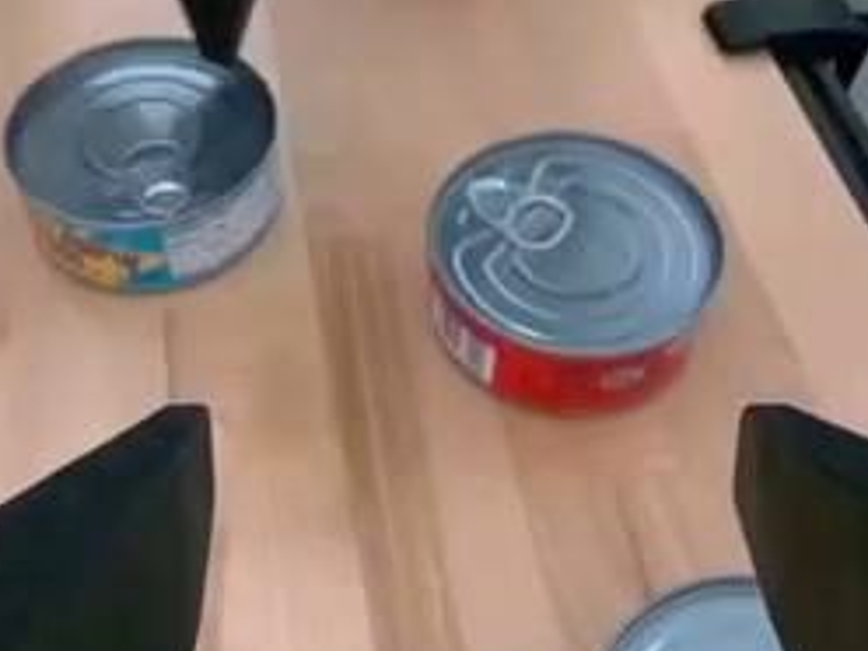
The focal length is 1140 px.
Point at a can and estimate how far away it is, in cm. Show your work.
Location: (568, 225)
Endpoints: (435, 273), (719, 273)
Span in the image = 719 - 435 = 284 px
True span ~ 8.0 cm
Distance = focal length * true span / span in the image = 1140 * 8.0 / 284 = 32.1 cm
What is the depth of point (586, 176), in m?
0.34
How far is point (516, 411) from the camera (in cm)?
33.1
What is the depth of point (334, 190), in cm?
38.6
